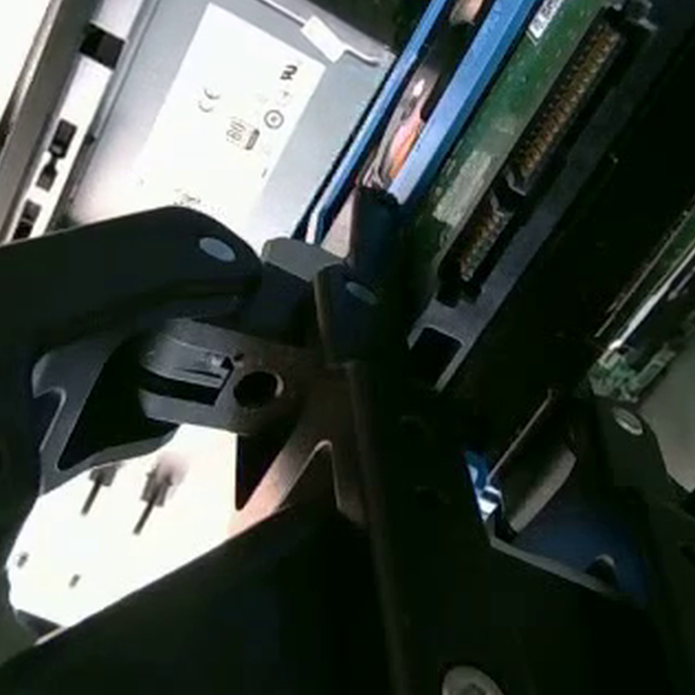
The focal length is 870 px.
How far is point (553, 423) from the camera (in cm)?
12.9
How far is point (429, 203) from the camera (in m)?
0.145
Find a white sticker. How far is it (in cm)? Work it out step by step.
Pixel: (240, 91)
Edge pixels: (166, 97), (280, 154)
Span in pixels = sqrt((280 - 166)^2 + (154 - 97)^2) = 127 px
Actual span: about 4.3 cm
Depth = focal length * actual span / span in pixels = 870 * 4.3 / 127 = 29.5 cm
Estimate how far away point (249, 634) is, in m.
0.070
